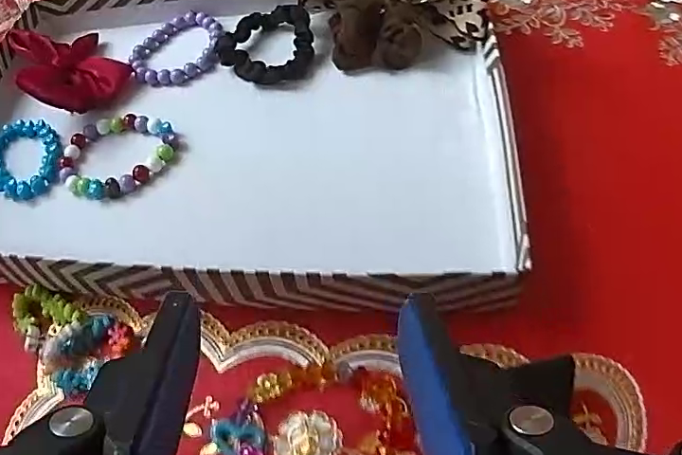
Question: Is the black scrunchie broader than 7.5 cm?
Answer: No

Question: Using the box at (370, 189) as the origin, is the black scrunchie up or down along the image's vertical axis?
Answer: Up

